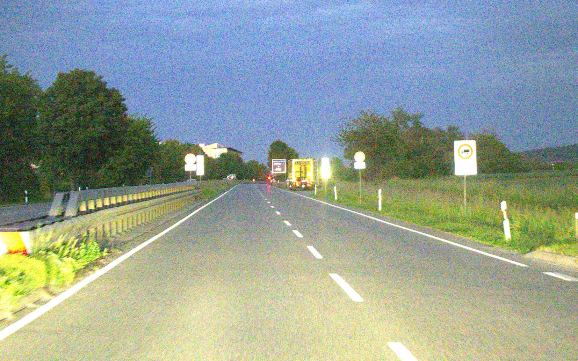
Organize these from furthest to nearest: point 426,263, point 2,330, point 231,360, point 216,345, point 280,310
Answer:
point 426,263
point 280,310
point 2,330
point 216,345
point 231,360

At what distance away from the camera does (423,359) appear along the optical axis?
9860 mm

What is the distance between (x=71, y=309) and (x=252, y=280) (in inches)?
170

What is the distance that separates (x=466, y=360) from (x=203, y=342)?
2384mm

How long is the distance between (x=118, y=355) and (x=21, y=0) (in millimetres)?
3620

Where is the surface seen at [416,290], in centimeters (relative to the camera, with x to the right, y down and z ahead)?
(167, 144, 1570)

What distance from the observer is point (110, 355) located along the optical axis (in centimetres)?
978

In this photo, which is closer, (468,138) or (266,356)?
(266,356)

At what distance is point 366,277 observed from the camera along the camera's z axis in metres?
17.6

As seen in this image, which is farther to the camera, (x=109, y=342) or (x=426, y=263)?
(x=426, y=263)

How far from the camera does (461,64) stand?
1751 inches

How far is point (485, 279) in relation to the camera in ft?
57.8

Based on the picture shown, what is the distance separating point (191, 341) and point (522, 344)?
299 centimetres

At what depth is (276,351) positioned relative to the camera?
402 inches

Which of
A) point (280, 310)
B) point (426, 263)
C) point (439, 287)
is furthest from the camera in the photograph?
point (426, 263)

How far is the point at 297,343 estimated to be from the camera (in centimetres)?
1066

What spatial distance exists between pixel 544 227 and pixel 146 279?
17.5 metres

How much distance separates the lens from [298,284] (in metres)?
16.3

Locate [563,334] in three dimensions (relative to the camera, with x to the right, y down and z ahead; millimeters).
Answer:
(2648, 1480, 11592)

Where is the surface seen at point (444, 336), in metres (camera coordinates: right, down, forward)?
(1.46, 1.46, 11.26)

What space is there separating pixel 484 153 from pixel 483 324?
107 ft

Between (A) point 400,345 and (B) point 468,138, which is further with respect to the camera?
(B) point 468,138

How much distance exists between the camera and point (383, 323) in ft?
39.8
